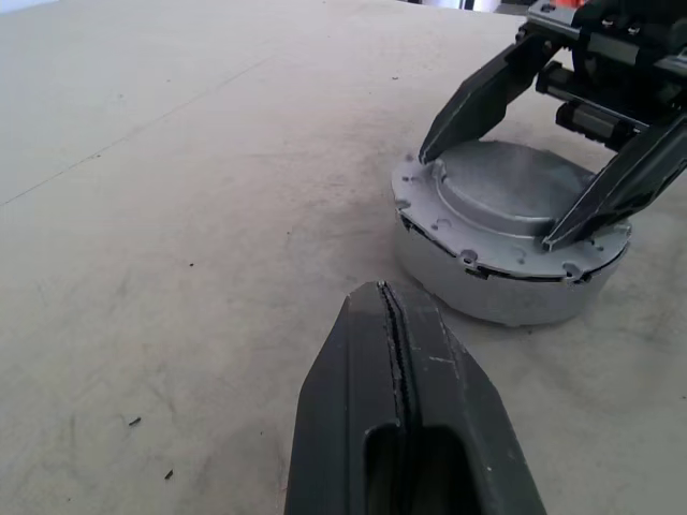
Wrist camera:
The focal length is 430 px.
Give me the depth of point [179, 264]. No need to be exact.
About 18 centimetres
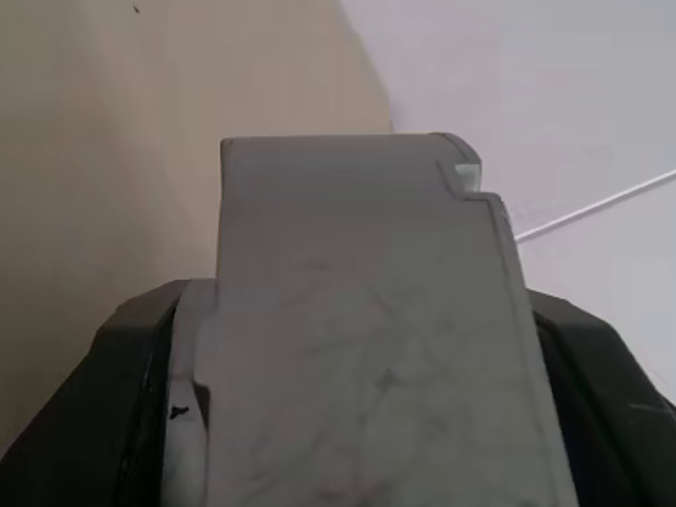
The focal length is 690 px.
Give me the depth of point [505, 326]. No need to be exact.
About 7 centimetres
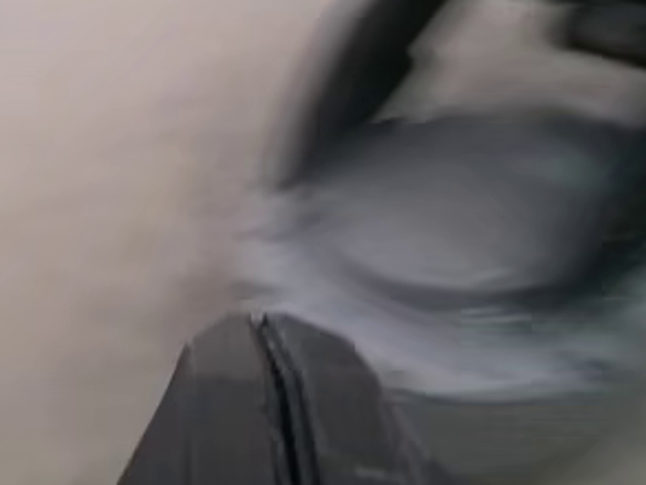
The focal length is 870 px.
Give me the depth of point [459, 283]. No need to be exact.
About 17 centimetres
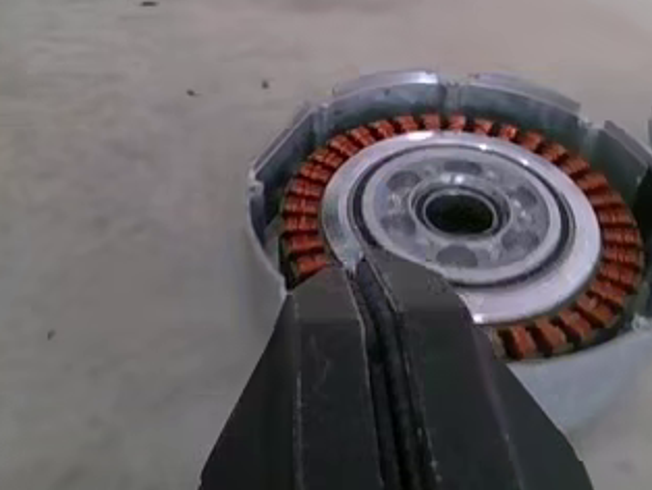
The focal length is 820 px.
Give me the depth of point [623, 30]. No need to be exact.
About 26 centimetres
